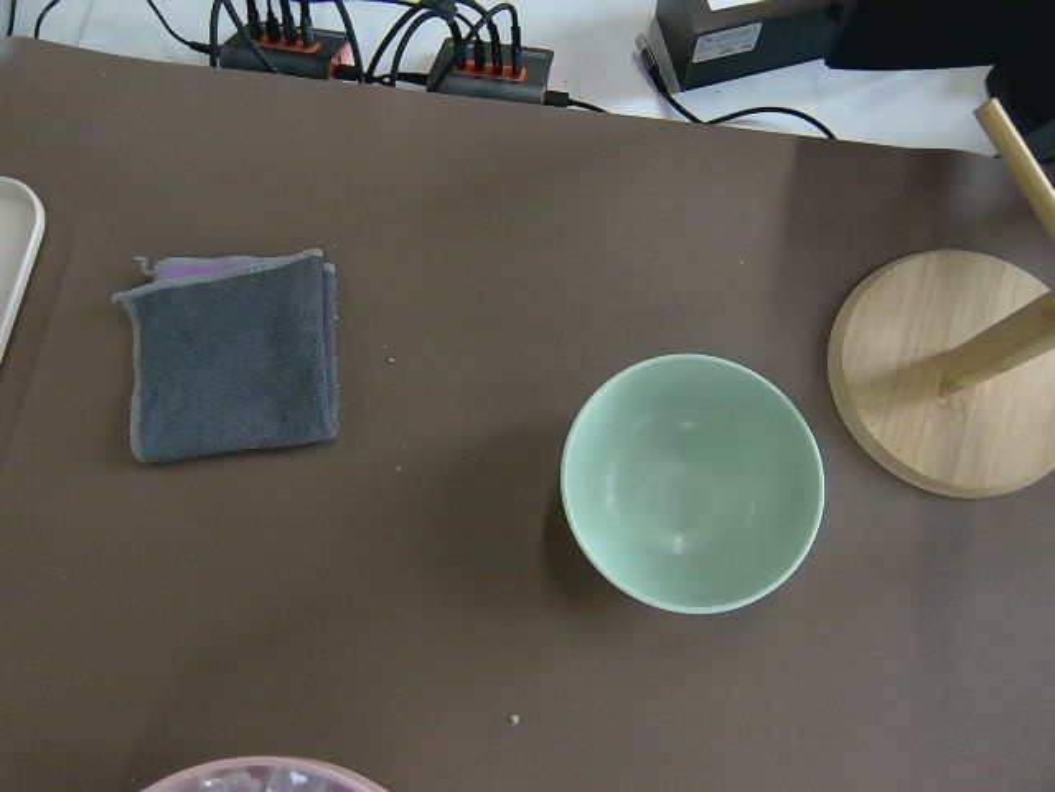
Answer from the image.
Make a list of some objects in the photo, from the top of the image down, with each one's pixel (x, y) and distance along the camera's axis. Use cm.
black power adapter: [704, 45], 57.5 cm
black power adapter: [330, 56], 61.6 cm
black power adapter: [477, 78], 60.3 cm
white tray: [22, 215], 50.7 cm
gray cloth: [231, 353], 46.9 cm
wooden stand: [942, 363], 44.4 cm
light green bowl: [693, 484], 43.5 cm

